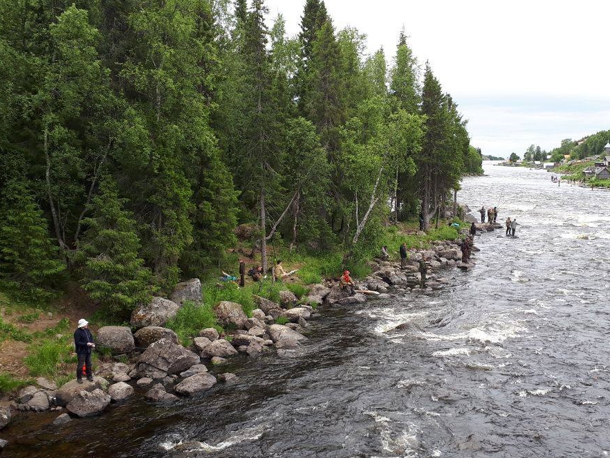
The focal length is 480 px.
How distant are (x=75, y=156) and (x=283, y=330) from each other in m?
13.6

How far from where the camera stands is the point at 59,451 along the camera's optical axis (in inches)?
605

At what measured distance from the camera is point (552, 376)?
19.5m

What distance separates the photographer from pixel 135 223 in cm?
2475

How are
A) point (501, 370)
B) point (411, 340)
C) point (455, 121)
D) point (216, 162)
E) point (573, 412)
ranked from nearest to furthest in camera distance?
point (573, 412)
point (501, 370)
point (411, 340)
point (216, 162)
point (455, 121)

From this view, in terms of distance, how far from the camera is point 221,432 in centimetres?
1626

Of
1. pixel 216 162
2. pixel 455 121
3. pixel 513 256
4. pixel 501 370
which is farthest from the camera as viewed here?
pixel 455 121

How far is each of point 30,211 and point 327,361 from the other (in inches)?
594

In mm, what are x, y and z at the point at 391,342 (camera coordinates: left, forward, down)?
(-4466, 24217, 5823)

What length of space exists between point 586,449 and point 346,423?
25.3ft

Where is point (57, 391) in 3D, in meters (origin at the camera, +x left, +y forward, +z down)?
(9.06, 18.50, 6.01)

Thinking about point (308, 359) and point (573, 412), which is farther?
point (308, 359)

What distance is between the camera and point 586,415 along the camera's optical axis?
53.6 feet

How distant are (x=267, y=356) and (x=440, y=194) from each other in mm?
39707

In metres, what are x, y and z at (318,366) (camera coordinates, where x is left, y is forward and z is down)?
(-0.64, 21.56, 6.18)

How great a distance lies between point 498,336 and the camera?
79.8 feet

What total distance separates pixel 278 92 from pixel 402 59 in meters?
22.7

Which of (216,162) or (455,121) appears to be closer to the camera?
(216,162)

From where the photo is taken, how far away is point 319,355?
75.0 feet

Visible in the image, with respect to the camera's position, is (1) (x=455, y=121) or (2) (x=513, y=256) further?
(1) (x=455, y=121)

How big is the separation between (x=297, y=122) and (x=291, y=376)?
789 inches

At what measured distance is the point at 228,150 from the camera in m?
35.1

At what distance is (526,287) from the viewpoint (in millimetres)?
33898
